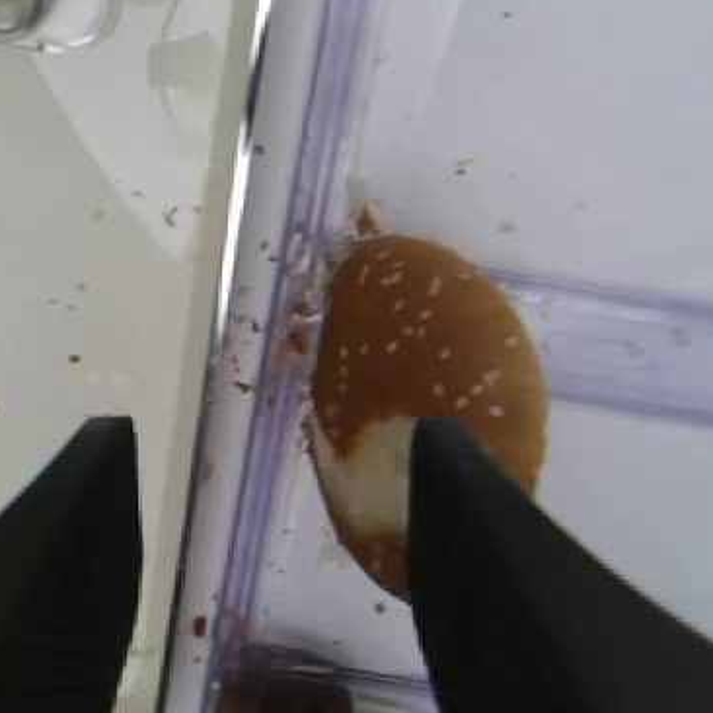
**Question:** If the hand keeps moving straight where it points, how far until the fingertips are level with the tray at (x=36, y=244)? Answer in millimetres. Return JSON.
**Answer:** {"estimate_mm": 137}

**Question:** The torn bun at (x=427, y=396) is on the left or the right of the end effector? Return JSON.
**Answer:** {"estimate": "right"}

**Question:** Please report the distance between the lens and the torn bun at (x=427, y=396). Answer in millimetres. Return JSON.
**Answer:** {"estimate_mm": 189}

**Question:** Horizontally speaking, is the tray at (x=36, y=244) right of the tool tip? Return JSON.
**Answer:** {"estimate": false}

